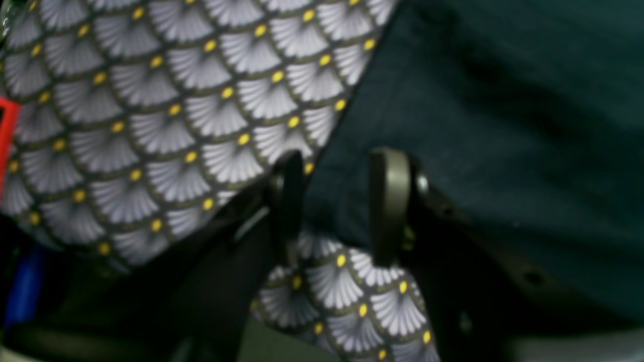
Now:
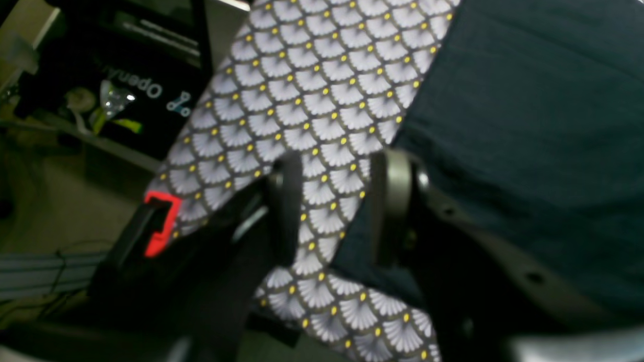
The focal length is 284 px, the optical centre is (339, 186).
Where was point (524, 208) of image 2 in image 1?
[566, 133]
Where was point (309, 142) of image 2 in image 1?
[253, 14]
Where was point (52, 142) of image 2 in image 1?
out of view
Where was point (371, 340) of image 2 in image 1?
[353, 321]
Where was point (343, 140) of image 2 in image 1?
[312, 16]
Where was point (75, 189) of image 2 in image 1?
out of view
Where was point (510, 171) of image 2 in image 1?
[553, 81]
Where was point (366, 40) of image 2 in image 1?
out of view
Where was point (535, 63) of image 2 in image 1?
out of view
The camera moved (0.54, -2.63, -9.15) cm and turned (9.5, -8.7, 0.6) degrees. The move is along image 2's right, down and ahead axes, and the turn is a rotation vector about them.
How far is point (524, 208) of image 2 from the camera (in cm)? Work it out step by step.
Same point in image 1: (566, 133)
Lens distortion: small
Without the rotation = (566, 133) rotated by (-9.5, 8.7, -0.6) degrees = (641, 174)
Parallax in x = 641 − 524 = 117 px
Pixels from centre = 641 − 339 = 302 px
Depth = (focal length × move right − pixels from centre × move ahead) / parallax = (284 × 0.54 − 302 × (-9.15)) / 117 = (153.36 − (-2763.3)) / 117 = 2916.66 / 117 = 24.9 cm
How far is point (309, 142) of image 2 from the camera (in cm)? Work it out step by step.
Same point in image 1: (253, 14)
Lens distortion: small
Without the rotation = (253, 14) rotated by (-9.5, 8.7, -0.6) degrees = (302, 78)
Parallax in y = 78 − 142 = -64 px
Pixels from centre = 78 − 186 = -108 px
Depth = (focal length × move down − pixels from centre × move ahead) / parallax = (284 × (-2.63) − (-108) × (-9.15)) / (-64) = (-746.92 − 988.2) / (-64) = -1735.12 / (-64) = 27.1 cm
